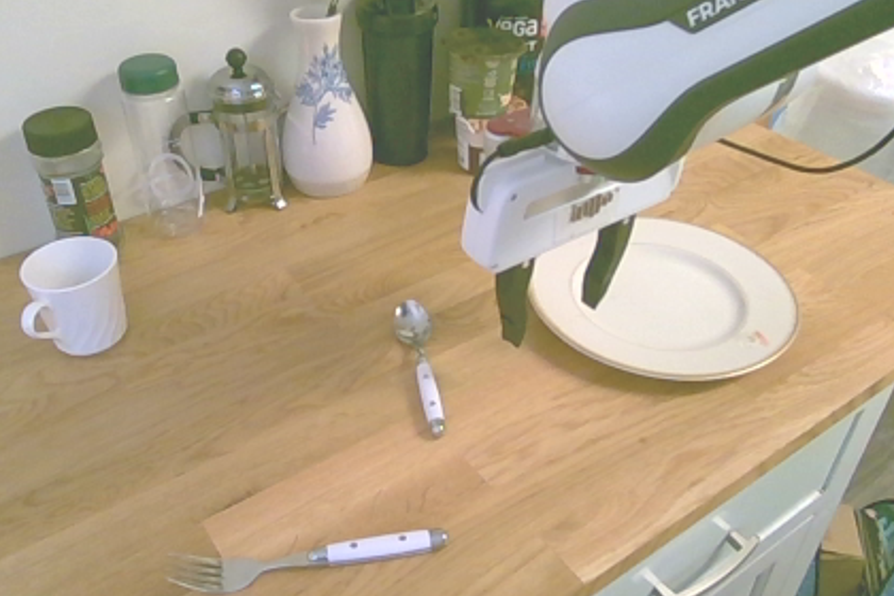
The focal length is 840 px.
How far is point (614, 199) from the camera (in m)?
0.638
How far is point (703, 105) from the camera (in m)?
0.395
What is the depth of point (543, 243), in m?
0.617
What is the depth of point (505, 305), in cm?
67.3
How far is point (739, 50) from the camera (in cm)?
37.3
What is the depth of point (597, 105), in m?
0.423
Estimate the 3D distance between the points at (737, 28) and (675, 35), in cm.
2.9
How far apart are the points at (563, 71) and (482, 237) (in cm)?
17.2
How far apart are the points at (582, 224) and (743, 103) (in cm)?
20.3
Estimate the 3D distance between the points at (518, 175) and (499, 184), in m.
0.014
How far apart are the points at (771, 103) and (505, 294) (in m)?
0.258
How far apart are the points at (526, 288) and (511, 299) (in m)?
0.016
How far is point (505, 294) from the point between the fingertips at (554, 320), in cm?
7.4
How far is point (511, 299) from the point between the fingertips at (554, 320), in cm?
7.5
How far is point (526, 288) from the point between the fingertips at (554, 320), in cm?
7.9
